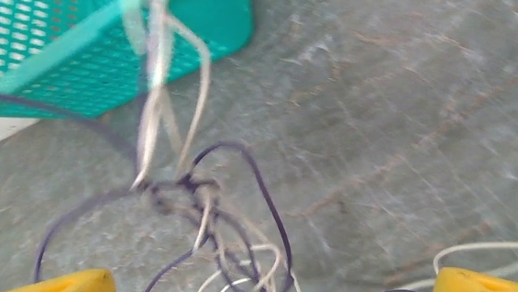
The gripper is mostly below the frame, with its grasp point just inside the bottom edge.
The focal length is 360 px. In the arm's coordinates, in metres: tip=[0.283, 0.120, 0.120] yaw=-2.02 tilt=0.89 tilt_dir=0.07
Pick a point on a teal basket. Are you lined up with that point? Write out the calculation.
Teal basket: at (55, 70)
Going straight down, the gripper lands at: (383, 270)
Offset right in the picture: about -0.134 m
Offset up in the picture: about 0.102 m
Picture right, in the arm's axes = (cos(yaw), sin(yaw)) = (cos(-2.02), sin(-2.02)) = (-0.434, -0.901)
Picture up, in the arm's axes = (-sin(yaw), cos(yaw)) = (0.901, -0.434)
Move = offset right * picture right + offset up * picture up = -0.134 * (-0.434, -0.901) + 0.102 * (0.901, -0.434) = (0.150, 0.076) m
Target = tip + move = (0.283, 0.120) + (0.150, 0.076) = (0.433, 0.196) m
Length of the move = sqrt(0.150^2 + 0.076^2) = 0.168 m
Lined up (within 0.02 m)? 0.168 >= 0.02, so no
